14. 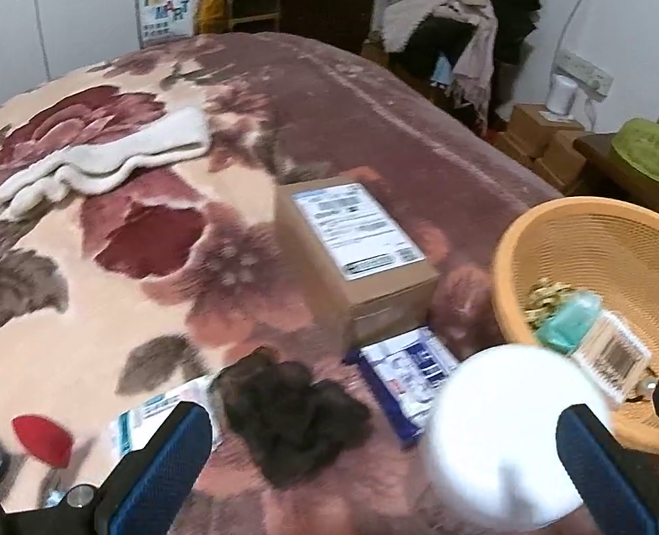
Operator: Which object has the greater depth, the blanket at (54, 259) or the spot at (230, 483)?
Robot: The blanket at (54, 259).
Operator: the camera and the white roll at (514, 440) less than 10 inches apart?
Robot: Yes.
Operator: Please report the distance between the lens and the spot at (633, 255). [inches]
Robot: Approximately 14.1 inches.
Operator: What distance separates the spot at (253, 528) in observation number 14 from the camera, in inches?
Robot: Approximately 10.0 inches.
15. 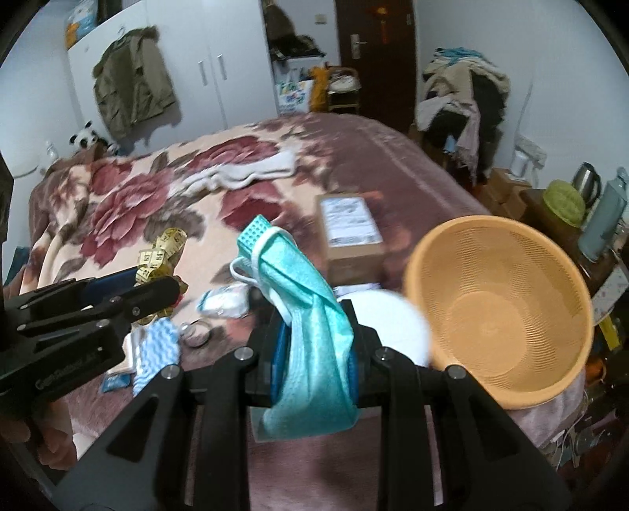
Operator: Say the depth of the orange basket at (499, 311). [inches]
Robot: Approximately 11.1 inches.
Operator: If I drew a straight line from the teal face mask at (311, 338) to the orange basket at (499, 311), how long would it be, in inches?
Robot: Approximately 14.2 inches.
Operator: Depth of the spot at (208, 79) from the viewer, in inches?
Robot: Approximately 48.7 inches.
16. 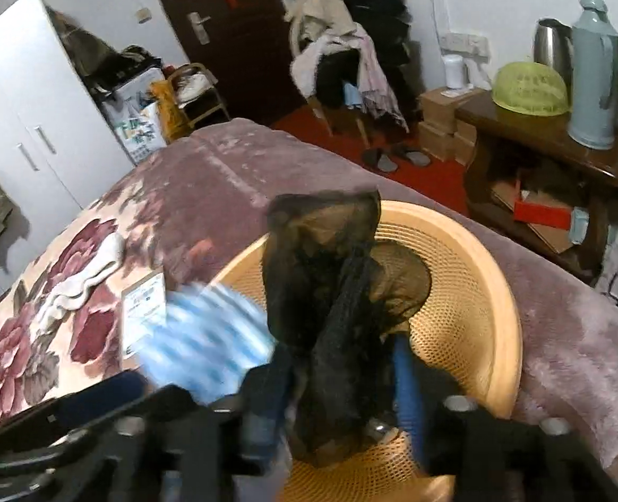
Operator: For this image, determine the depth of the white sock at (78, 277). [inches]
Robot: Approximately 25.4 inches.
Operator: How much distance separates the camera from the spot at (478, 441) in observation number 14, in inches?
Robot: Approximately 6.6 inches.
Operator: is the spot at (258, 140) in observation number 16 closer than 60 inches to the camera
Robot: Yes.
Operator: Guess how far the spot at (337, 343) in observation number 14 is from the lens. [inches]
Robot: Approximately 13.9 inches.
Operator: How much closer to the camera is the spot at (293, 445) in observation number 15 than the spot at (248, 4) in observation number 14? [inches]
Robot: 48.9 inches.
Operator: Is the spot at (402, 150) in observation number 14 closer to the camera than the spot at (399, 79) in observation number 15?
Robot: Yes.
